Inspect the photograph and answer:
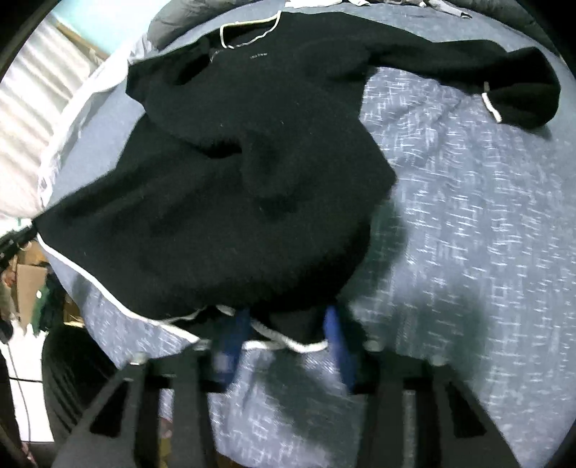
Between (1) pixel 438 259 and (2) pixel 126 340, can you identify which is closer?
(1) pixel 438 259

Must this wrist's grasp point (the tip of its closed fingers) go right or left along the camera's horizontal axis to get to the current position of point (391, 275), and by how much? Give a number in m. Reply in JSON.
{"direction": "right", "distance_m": 0.061}

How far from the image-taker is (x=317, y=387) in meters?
0.114

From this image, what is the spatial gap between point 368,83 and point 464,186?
0.146 m

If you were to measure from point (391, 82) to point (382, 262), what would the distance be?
19.4cm

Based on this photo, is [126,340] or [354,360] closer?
[354,360]

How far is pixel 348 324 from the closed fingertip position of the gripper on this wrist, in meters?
0.046

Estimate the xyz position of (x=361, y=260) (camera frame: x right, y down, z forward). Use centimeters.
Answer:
(4.4, 0.8, 12.8)

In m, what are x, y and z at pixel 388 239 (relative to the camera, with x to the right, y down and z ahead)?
(0.064, -0.005, 0.130)

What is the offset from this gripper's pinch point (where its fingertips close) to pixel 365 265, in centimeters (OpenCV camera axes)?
(4.7, -2.5, 0.1)

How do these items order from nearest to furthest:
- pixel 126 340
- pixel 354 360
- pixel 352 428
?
pixel 354 360
pixel 352 428
pixel 126 340

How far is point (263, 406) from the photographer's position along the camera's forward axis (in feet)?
0.385

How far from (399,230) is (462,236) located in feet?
0.155

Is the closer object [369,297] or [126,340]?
[369,297]

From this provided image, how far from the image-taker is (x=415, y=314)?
0.359ft

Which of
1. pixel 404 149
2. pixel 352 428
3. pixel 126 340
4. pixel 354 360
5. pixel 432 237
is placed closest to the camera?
pixel 354 360

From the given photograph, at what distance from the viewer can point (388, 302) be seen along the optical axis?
0.118m

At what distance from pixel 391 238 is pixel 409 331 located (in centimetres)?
5.9

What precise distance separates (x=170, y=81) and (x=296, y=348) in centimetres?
42.1

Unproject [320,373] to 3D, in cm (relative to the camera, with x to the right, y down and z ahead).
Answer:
(1.9, 7.5, 11.7)

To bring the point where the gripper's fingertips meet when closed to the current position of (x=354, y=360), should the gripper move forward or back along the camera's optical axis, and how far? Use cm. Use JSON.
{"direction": "back", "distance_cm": 5.9}

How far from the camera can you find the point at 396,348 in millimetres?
106

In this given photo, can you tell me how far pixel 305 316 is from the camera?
0.404ft

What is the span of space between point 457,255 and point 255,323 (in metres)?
0.134

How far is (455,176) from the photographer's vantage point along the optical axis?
12.6 cm

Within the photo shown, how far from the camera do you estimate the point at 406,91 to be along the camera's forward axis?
0.158m

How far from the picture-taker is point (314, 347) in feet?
0.394
